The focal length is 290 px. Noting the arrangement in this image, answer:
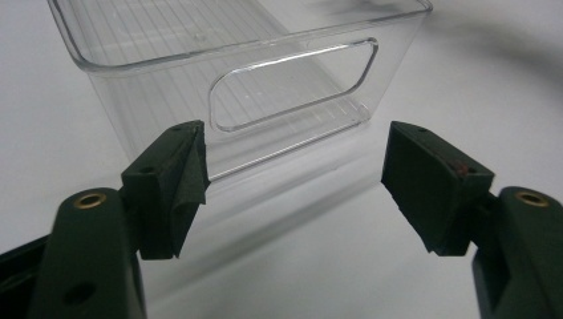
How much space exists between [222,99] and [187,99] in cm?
9.6

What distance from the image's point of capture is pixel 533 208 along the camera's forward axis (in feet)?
0.219

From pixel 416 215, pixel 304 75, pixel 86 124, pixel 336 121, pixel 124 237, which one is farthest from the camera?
pixel 304 75

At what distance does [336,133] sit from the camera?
0.193 metres

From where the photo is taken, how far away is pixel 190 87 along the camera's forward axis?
9.8cm

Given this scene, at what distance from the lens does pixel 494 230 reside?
2.72 inches

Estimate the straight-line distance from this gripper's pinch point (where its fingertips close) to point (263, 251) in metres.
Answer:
0.059

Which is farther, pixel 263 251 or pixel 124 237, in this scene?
pixel 263 251

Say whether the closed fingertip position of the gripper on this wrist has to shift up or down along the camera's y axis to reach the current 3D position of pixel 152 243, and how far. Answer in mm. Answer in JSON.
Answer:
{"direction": "down", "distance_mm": 27}

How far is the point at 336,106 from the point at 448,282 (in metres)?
0.126

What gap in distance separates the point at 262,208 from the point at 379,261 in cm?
6.5

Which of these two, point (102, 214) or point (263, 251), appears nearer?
point (102, 214)

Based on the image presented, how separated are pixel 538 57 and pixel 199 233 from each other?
38.6cm

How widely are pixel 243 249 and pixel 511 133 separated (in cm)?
22.3

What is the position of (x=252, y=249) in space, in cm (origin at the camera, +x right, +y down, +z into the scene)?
(-1.4, 4.3, 13.9)

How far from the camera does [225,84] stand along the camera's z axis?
205mm

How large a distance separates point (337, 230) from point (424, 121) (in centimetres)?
12.0

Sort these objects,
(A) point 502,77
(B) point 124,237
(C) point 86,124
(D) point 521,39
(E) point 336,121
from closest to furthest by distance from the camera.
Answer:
(B) point 124,237 < (C) point 86,124 < (E) point 336,121 < (A) point 502,77 < (D) point 521,39

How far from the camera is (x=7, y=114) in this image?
0.536ft

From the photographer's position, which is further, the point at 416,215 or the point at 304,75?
the point at 304,75

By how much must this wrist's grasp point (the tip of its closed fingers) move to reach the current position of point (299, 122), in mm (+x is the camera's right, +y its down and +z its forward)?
(7, -20, 85)

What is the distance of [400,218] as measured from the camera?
0.161 m

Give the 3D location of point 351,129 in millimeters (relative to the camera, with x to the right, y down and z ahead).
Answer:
(47, -21, 198)

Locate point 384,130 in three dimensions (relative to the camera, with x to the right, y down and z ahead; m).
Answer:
(0.072, -0.020, 0.202)

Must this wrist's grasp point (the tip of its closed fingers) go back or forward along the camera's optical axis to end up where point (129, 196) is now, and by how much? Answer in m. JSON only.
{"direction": "back", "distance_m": 0.035}

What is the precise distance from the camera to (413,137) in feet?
0.302

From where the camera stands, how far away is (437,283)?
142 mm
